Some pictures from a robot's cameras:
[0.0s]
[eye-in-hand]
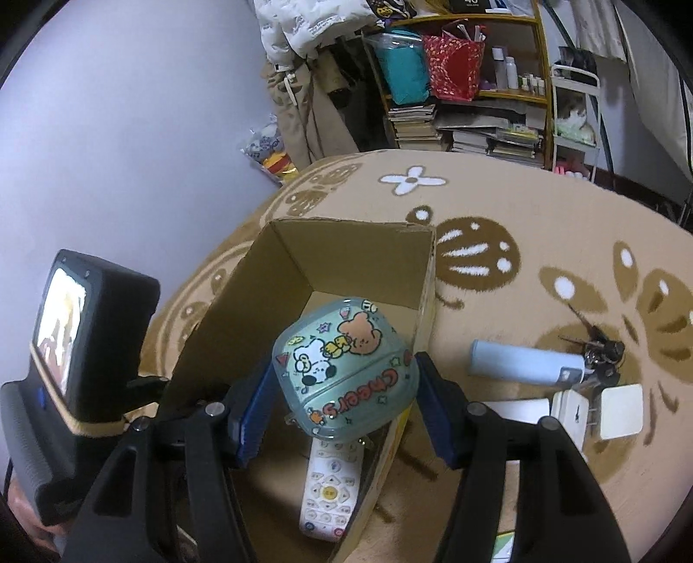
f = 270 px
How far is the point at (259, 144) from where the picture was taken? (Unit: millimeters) 1065
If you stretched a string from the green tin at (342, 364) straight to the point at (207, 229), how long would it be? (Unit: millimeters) 1272
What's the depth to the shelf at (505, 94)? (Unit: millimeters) 656
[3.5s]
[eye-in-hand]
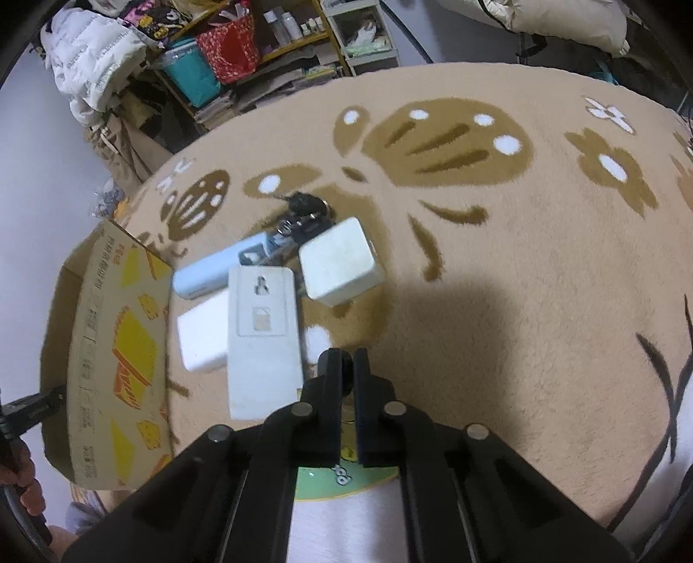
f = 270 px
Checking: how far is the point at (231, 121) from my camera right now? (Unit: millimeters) 423
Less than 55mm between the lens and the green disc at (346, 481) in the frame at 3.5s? nope
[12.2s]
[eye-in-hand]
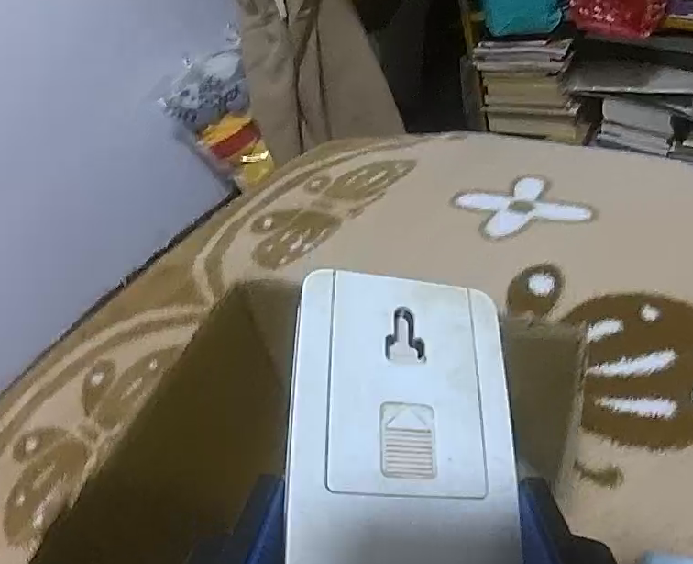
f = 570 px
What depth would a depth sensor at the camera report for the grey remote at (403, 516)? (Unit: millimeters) 104
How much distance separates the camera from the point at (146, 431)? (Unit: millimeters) 195
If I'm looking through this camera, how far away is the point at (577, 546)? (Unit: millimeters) 83
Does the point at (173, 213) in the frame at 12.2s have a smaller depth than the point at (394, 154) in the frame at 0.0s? nope
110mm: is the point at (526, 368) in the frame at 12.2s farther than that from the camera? yep
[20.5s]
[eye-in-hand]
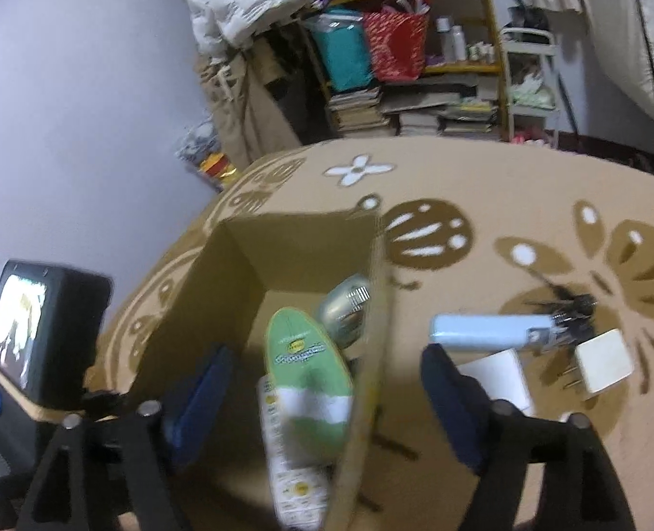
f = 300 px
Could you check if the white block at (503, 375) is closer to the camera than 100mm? nope
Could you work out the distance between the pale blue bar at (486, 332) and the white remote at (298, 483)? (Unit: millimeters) 188
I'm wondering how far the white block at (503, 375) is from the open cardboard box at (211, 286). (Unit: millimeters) 251
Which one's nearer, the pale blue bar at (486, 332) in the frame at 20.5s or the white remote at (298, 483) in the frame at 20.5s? white remote
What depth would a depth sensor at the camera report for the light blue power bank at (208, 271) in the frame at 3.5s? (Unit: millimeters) 215
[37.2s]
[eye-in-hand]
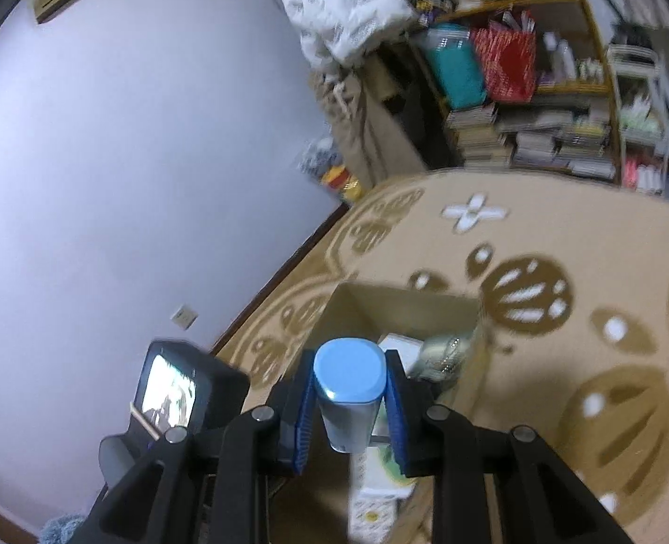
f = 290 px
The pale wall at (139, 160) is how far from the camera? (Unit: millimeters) 925
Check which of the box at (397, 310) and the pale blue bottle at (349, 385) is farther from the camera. box
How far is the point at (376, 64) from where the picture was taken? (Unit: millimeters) 942
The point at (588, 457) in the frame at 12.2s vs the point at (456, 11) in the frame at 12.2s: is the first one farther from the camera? nope
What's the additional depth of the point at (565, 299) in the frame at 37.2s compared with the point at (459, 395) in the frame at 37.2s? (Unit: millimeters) 74
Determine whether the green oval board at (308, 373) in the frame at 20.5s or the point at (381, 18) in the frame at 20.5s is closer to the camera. green oval board at (308, 373) in the frame at 20.5s
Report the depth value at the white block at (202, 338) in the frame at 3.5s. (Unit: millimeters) 186
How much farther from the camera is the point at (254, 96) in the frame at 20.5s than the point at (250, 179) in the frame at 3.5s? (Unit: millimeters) 746
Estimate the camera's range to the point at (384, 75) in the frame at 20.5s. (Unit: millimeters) 855
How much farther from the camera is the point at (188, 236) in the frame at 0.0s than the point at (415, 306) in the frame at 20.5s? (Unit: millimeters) 800
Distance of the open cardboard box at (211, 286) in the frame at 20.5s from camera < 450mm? yep
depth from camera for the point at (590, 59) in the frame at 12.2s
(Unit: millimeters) 1036
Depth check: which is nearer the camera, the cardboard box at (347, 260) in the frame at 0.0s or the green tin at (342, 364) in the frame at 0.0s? green tin
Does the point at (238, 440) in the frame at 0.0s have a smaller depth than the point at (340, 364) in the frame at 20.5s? yep
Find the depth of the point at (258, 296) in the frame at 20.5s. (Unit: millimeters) 317
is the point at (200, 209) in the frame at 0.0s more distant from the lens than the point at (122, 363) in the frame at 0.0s yep
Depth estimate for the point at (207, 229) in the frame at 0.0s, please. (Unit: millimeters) 1136
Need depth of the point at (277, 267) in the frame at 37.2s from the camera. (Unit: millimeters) 1394
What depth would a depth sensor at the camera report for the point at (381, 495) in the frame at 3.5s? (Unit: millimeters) 125
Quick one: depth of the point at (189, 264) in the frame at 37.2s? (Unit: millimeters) 1155
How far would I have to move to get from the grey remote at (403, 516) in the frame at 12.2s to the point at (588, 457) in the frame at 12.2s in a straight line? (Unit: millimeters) 188
